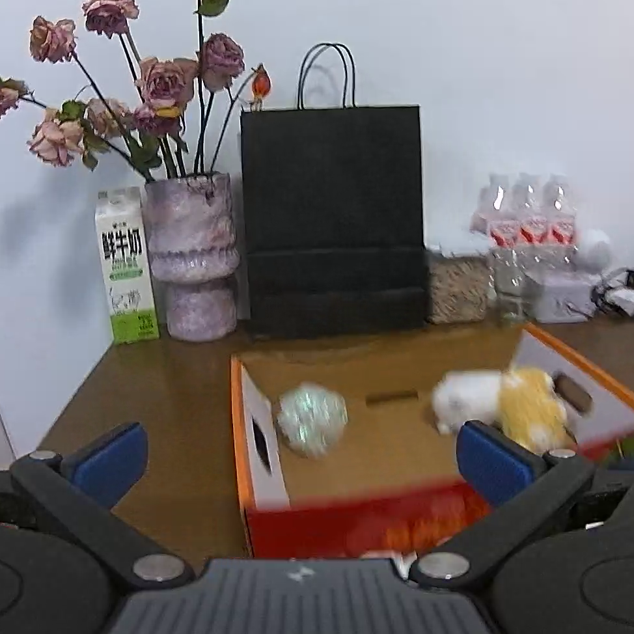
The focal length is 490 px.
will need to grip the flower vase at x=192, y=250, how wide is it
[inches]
About 5.2 in across.
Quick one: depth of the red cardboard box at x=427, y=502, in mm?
That's 289 mm.
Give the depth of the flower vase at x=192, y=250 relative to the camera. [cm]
That's 67.0 cm.
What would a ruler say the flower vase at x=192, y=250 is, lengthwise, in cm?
Best guess, 24.5 cm.
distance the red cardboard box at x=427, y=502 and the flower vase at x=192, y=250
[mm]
Just about 493 mm.
